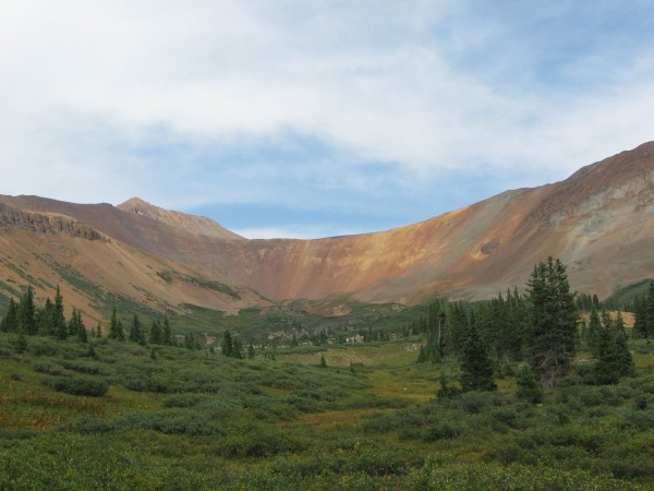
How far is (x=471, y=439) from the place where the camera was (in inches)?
1101

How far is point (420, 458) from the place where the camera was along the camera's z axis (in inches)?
873

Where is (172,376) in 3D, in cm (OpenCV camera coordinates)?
(-1422, 1210, 5014)

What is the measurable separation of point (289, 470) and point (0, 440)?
1129 centimetres

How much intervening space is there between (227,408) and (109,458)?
19042 millimetres

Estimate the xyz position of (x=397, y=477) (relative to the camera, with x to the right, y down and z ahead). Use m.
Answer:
(2.33, 7.75, 18.67)

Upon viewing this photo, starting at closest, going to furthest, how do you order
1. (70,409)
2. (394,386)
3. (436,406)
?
(70,409)
(436,406)
(394,386)

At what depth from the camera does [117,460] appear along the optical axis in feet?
63.6

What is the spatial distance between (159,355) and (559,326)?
147 feet

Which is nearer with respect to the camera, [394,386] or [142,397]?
[142,397]

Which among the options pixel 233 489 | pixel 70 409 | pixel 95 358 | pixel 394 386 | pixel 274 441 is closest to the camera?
pixel 233 489

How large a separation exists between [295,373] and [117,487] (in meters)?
57.2

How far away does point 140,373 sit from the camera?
48.9 m

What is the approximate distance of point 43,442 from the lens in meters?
20.9

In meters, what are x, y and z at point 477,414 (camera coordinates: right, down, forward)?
(9.55, 10.71, 35.79)

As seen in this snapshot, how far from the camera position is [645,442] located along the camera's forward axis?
22.5 meters

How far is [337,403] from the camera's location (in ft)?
164

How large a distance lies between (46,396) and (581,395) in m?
35.8

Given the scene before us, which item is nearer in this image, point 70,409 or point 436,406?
point 70,409

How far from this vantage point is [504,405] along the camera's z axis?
38.2m

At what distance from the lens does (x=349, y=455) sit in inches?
933

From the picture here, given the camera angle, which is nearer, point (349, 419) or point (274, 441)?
point (274, 441)

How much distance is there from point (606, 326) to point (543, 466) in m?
42.7
